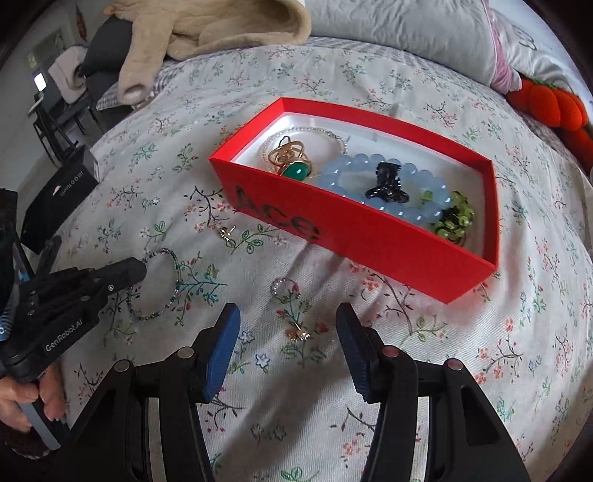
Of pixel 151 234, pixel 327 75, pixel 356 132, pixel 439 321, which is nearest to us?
pixel 439 321

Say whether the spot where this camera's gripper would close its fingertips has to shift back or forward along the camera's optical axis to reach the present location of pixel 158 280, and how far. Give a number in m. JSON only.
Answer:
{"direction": "forward", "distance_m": 0.025}

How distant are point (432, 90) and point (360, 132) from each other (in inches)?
10.36

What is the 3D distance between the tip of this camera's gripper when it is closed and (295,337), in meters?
0.016

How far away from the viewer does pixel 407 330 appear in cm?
11.4

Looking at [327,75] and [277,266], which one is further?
[327,75]

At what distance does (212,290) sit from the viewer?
14.8cm

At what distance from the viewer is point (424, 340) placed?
4.30 inches

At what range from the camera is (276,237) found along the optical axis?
0.163 metres

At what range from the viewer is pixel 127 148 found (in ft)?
0.852

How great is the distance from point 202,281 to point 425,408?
6.63 inches

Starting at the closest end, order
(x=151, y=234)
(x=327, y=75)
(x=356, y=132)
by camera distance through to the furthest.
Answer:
1. (x=356, y=132)
2. (x=151, y=234)
3. (x=327, y=75)

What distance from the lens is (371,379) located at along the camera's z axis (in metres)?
0.067

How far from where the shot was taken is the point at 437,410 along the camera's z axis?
5.2cm

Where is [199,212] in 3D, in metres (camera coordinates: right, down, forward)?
(-0.077, -0.032, 0.181)

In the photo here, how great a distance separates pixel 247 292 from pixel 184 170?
150 millimetres

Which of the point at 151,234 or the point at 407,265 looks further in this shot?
the point at 151,234

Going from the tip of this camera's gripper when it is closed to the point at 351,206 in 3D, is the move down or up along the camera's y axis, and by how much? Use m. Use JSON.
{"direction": "up", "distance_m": 0.057}

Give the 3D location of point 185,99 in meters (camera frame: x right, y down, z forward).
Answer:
(-0.201, -0.289, 0.332)

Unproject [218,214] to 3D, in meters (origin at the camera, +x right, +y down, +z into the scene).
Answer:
(-0.060, -0.030, 0.182)

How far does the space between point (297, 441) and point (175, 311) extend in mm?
114

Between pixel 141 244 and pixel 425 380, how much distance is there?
21.7cm

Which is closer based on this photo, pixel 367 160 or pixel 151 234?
pixel 367 160

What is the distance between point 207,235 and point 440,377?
0.174m

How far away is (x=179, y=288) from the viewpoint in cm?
15.0

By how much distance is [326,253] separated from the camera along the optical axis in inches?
6.05

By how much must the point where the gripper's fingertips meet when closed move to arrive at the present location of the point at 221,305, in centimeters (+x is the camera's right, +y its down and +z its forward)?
(-4.6, 0.0, 1.3)
